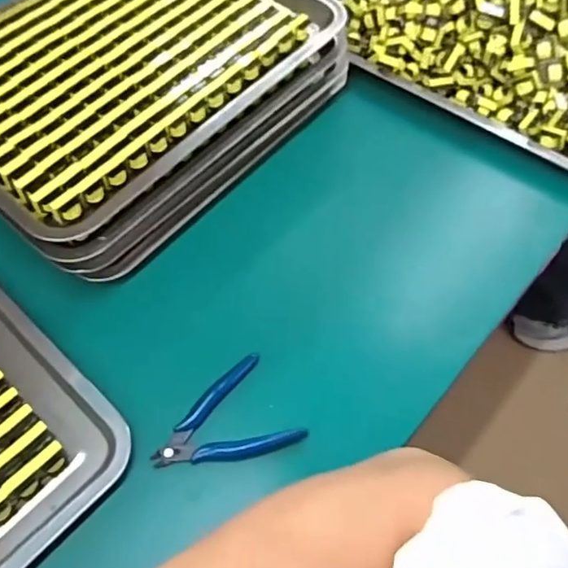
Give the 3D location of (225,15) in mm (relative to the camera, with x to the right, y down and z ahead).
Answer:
(-61, -265, 540)

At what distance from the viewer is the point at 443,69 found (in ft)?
1.964

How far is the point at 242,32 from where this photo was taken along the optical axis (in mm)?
528

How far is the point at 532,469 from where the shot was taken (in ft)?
3.706

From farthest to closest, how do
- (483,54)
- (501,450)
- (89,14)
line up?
(501,450)
(483,54)
(89,14)

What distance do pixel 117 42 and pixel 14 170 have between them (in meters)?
0.178

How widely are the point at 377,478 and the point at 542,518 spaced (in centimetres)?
9.3

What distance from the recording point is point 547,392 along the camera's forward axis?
51.87 inches

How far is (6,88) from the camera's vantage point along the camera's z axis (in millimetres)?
473

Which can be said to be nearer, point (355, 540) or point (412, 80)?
point (355, 540)

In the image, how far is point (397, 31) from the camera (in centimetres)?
61.8

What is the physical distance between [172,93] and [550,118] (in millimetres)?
374

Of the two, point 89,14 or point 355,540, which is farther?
point 89,14

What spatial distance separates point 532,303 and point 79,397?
3.694 ft

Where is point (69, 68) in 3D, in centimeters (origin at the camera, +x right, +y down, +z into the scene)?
(-20.4, -20.2, 49.3)

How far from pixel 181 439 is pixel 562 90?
50.8 cm

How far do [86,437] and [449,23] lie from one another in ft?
1.830

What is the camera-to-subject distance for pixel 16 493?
1.218 feet

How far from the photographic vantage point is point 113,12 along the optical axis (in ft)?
1.757

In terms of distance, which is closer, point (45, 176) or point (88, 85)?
point (45, 176)

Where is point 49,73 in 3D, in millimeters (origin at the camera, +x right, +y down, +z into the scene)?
(-220, -195, 485)

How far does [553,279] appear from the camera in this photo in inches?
49.03

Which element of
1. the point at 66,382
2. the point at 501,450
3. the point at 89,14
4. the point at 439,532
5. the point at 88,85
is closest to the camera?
the point at 439,532
